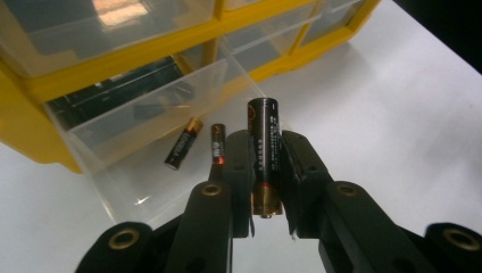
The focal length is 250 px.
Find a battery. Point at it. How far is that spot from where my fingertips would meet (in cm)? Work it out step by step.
Where the fingertips would meet: pixel (262, 153), depth ≈ 11.4 cm
Battery: pixel (184, 142), depth ≈ 21.7 cm
Forward = object depth − fingertip depth = 21.7 − 11.4 = 10.3 cm
Right of the fingertips ≈ -5.9 cm
Down from the fingertips ≈ -0.2 cm
Total distance = √(forward² + right² + down²) = √(10.3² + (-5.9)² + (-0.2)²) = 11.9 cm
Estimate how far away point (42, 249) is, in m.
0.19
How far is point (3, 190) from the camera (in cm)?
20.4
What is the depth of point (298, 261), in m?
0.23
